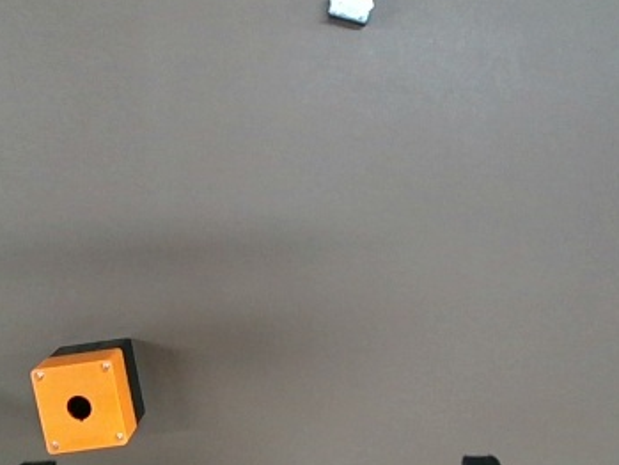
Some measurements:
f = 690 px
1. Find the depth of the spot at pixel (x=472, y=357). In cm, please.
64.2cm.
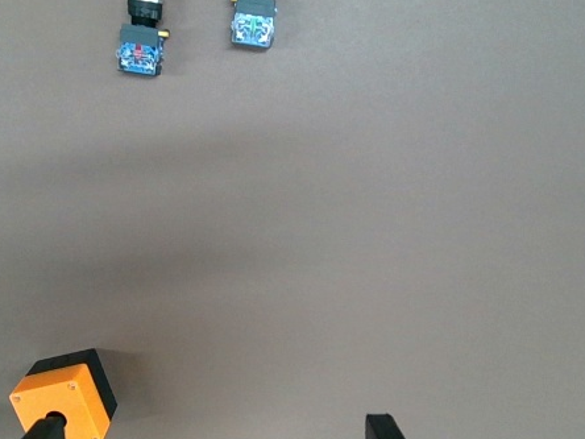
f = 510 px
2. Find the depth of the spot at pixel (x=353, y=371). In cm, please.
55.7cm.
